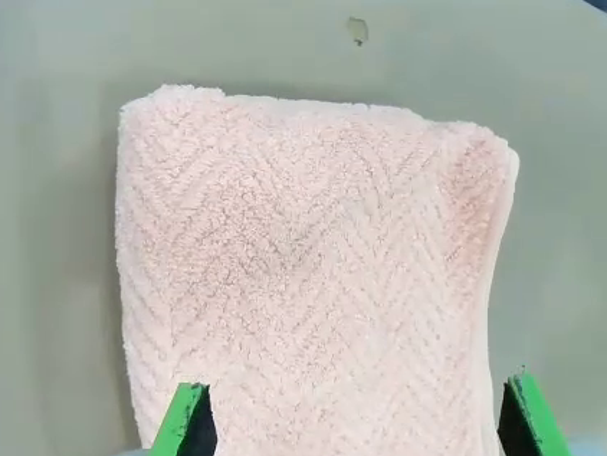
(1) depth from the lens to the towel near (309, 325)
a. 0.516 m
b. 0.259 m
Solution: b.
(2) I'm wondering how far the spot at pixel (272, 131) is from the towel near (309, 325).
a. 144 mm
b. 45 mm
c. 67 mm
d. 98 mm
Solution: d.
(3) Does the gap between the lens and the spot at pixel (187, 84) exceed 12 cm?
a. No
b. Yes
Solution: b.
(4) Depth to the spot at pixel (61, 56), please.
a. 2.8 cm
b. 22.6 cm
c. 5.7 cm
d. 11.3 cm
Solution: b.
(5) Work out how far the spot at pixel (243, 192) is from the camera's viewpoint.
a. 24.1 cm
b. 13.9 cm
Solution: a.
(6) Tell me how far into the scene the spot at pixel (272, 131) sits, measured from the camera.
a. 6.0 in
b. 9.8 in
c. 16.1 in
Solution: b.
